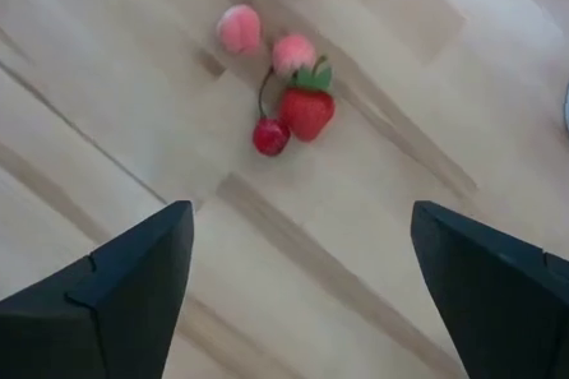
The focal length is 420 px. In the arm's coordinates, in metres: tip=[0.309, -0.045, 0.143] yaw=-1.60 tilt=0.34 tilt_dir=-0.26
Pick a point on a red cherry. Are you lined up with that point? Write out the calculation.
Red cherry: at (272, 134)
Where the gripper would land: (274, 171)
Error right in the image ≈ -0.003 m
Error up in the image ≈ 0.023 m
Image right, in the arm's axes = (cos(yaw), sin(yaw)) = (cos(-1.60), sin(-1.60)) = (-0.029, -1.000)
Image up, in the arm's axes = (-sin(yaw), cos(yaw)) = (1.000, -0.029)
Move = error right · image right + error up · image up = -0.003 · (-0.029, -1.000) + 0.023 · (1.000, -0.029) = (0.023, 0.002) m
Target = tip + move = (0.309, -0.045) + (0.023, 0.002) = (0.332, -0.043) m
Distance to move = √(0.023² + 0.002²) = 0.023 m
Lined up (within 0.02 m)? 0.023 ≥ 0.02, so no
